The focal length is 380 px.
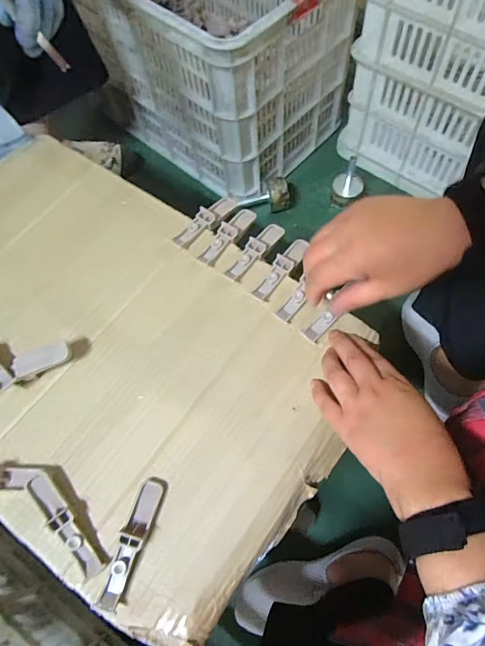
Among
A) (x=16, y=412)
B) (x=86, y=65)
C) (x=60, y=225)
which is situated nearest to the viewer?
(x=16, y=412)

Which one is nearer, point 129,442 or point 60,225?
point 129,442

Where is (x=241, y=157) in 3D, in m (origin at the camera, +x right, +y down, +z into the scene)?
(0.007, -0.292, 0.744)

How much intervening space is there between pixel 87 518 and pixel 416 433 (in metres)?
0.282

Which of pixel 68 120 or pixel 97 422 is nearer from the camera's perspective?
pixel 97 422

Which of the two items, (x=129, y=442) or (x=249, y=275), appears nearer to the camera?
(x=129, y=442)

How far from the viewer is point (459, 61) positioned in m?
0.602

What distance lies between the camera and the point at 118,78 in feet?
2.840

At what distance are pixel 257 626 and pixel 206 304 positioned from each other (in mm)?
444

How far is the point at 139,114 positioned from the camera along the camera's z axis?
2.914 ft

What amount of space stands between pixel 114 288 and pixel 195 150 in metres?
0.504

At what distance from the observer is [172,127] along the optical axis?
83.3cm

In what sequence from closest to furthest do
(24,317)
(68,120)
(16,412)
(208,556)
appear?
(208,556), (16,412), (24,317), (68,120)

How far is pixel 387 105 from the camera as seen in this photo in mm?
737

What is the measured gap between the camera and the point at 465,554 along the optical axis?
190 millimetres

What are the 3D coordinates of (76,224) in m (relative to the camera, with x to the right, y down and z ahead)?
(-0.190, -0.106, 0.480)

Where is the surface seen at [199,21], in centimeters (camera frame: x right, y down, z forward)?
(-9.0, -70.4, 102.3)

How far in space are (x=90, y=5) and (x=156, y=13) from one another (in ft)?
0.763

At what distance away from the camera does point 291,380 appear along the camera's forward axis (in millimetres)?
359

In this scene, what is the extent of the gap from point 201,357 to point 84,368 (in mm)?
116

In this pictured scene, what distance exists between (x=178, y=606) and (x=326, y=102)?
0.904m

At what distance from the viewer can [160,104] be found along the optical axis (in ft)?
2.635

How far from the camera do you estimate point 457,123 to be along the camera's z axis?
2.193 feet
